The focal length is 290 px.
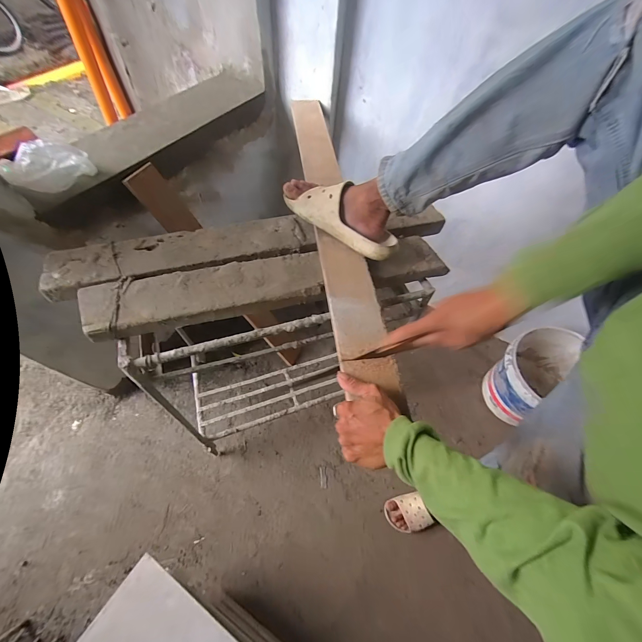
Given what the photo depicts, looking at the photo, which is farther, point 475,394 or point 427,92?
point 475,394

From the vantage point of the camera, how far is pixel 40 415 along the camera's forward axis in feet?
3.877

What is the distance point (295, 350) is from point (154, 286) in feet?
2.657

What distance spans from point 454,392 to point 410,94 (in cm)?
105.9

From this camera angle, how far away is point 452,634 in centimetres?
89.5

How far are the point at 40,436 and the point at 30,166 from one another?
94.7 cm

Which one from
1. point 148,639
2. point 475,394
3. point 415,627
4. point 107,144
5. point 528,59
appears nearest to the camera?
point 528,59

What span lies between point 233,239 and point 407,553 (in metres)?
1.120

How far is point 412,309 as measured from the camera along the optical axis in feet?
2.248

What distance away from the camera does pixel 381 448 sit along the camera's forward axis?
14.97 inches

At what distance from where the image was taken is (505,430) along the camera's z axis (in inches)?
44.83

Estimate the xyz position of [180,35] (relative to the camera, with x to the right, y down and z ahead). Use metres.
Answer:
(-0.557, -1.133, 1.161)

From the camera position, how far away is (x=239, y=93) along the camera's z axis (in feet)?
3.146

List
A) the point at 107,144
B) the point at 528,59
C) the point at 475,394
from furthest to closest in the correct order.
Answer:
the point at 475,394 > the point at 107,144 > the point at 528,59

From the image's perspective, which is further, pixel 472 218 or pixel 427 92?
pixel 472 218

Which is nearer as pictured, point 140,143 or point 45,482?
point 140,143

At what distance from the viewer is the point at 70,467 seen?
1000 millimetres

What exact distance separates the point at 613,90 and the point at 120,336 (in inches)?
29.57

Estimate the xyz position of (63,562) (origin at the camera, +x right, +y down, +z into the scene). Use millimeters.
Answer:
(-774, 726, 882)

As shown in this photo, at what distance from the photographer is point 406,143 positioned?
0.953m

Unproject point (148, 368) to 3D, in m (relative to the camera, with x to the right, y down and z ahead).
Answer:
(-0.298, 0.082, 0.507)

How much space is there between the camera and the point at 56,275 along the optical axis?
1.773 feet

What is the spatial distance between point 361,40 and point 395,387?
864 millimetres
